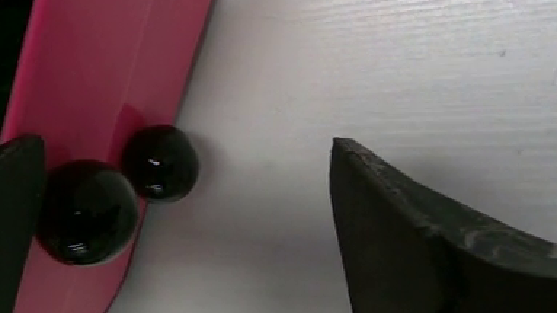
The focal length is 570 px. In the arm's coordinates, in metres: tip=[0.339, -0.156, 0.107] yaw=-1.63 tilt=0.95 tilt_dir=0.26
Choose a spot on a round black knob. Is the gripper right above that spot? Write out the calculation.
Round black knob: at (87, 224)
Going straight down, the gripper lands at: (283, 125)
Offset right in the picture ≈ -0.027 m
Offset up in the picture ≈ -0.022 m
Picture right, in the arm's axes = (cos(yaw), sin(yaw)) = (cos(-1.63), sin(-1.63)) = (-0.059, -0.998)
Picture up, in the arm's axes = (-sin(yaw), cos(yaw)) = (0.998, -0.059)
Move = offset right × picture right + offset up × picture up = -0.027 × (-0.059, -0.998) + (-0.022) × (0.998, -0.059) = (-0.020, 0.028) m
Target = tip + move = (0.339, -0.156) + (-0.020, 0.028) = (0.319, -0.128) m
Distance to move = √((-0.020)² + 0.028²) = 0.034 m
Lined up (within 0.02 m)? 0.034 ≥ 0.02, so no
